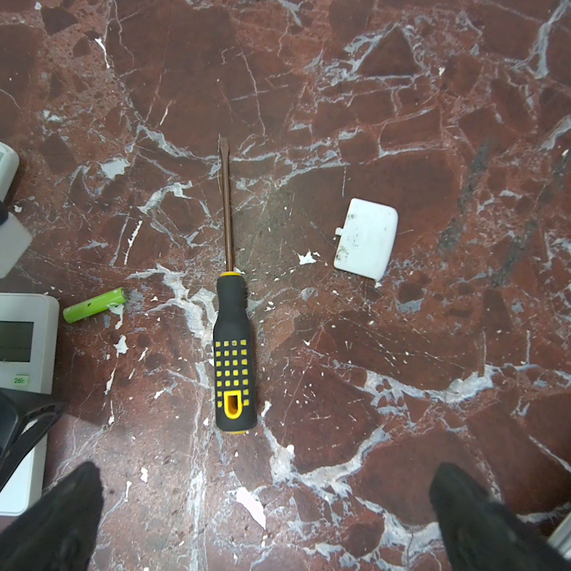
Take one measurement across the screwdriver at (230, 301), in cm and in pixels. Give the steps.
True size ≈ 19.1 cm
Edges: (223, 137), (236, 433)
Apparent size = √((236 − 223)² + (433 − 137)²) = 296 px
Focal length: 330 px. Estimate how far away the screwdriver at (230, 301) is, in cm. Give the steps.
Distance from the camera = focal length × true size / apparent size = 330 × 19.1 / 296 = 21.3 cm
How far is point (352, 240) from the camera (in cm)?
23.1
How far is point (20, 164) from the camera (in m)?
0.255
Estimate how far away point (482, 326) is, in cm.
22.5
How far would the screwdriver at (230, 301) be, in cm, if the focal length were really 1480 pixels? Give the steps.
Distance from the camera = focal length × true size / apparent size = 1480 × 19.1 / 296 = 95.5 cm
